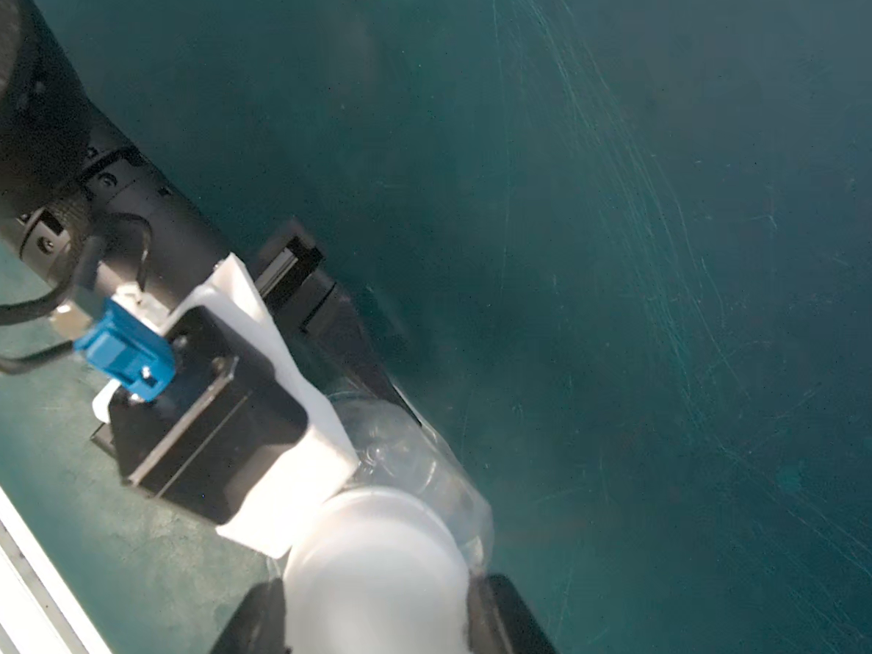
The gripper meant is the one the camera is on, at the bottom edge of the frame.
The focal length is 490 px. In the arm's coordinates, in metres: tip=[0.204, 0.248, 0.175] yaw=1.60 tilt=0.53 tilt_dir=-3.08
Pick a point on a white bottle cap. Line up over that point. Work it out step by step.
White bottle cap: pixel (375, 572)
Where the gripper would land: (367, 599)
Error right in the image ≈ 0.001 m
Error up in the image ≈ 0.004 m
Image right, in the arm's axes = (cos(yaw), sin(yaw)) = (cos(1.60), sin(1.60)) = (-0.029, 1.000)
Image up, in the arm's axes = (-sin(yaw), cos(yaw)) = (-1.000, -0.029)
Move = error right × image right + error up × image up = 0.001 × (-0.029, 1.000) + 0.004 × (-1.000, -0.029) = (-0.004, 0.001) m
Target = tip + move = (0.204, 0.248) + (-0.004, 0.001) = (0.200, 0.249) m
Distance to move = √((-0.004)² + 0.001²) = 0.004 m
Lined up already (within 0.02 m)? 0.004 < 0.02, so yes
